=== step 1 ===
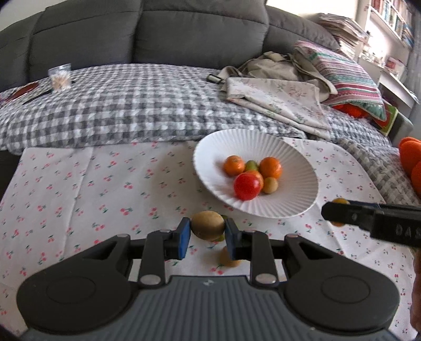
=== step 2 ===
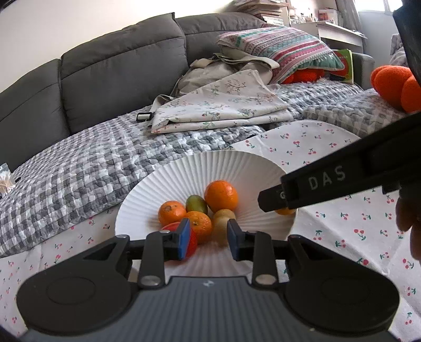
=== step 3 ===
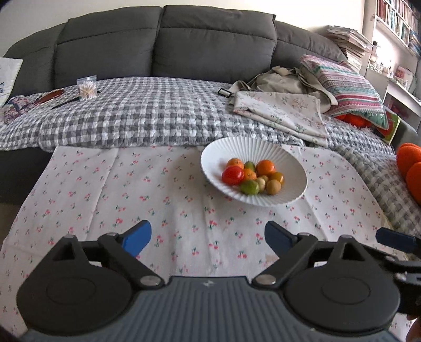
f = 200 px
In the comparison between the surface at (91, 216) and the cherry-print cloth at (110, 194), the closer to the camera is the surface at (91, 216).
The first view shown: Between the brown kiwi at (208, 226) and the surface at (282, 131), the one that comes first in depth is the brown kiwi at (208, 226).
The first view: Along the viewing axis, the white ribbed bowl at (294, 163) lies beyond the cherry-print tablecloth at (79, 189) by 7.5 cm.
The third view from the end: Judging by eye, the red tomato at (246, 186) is 25.6 cm from the camera.
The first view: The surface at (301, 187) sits 30.0 cm from the camera.
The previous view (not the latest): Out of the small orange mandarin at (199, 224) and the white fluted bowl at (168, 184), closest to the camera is the small orange mandarin.
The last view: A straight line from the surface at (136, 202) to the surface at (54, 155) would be 28.3 cm long.
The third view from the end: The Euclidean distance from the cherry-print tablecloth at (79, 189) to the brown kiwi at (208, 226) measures 25.0 cm.
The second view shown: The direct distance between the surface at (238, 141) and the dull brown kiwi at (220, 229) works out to 19.9 cm.
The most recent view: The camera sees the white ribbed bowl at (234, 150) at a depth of 43.3 cm.
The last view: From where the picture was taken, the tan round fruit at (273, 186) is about 33.0 cm away.
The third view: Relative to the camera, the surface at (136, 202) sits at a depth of 32.5 cm.
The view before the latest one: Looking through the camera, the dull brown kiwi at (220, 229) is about 19.8 cm away.
